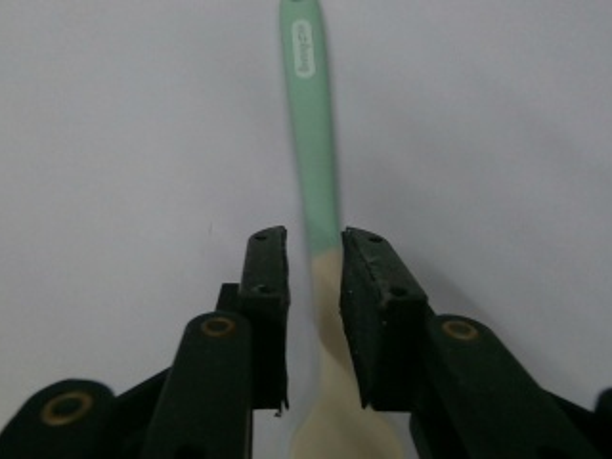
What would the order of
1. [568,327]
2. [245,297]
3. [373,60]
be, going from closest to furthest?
1. [245,297]
2. [568,327]
3. [373,60]

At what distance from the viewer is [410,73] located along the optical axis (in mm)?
156

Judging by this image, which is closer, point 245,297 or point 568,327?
point 245,297

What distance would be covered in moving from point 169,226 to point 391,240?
0.076 m

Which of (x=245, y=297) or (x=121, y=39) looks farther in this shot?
(x=121, y=39)

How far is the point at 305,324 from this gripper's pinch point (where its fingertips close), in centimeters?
2.2

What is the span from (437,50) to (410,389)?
0.425 feet

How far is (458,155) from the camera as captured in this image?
0.148 metres

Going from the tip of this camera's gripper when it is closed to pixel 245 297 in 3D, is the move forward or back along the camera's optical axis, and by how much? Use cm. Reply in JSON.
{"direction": "back", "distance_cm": 4.0}

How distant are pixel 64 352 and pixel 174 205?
0.062 m

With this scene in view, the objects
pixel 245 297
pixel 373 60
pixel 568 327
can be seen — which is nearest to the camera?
pixel 245 297

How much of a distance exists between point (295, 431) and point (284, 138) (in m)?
0.095

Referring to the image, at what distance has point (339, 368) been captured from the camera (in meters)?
0.114

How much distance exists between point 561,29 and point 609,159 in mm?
52

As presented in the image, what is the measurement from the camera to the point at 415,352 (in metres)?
0.073

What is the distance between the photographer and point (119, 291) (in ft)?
0.454

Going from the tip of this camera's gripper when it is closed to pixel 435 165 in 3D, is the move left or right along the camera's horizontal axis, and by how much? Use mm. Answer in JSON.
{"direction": "right", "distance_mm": 45}

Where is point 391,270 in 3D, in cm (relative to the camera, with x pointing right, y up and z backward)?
(1.6, -0.8, -8.2)

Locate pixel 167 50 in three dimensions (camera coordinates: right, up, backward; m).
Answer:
(-0.055, 0.070, -0.159)

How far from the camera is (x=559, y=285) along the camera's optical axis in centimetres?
13.8

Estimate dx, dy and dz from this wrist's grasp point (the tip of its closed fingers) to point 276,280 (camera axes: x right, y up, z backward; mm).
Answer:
(-5, -3, 34)

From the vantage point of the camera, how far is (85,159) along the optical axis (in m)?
0.149

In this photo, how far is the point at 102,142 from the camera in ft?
0.493

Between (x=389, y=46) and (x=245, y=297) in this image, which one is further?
(x=389, y=46)

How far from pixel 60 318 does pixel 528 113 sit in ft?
0.583

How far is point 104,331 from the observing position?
5.33 inches

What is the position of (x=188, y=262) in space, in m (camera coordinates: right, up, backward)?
(-0.041, -0.011, -0.140)
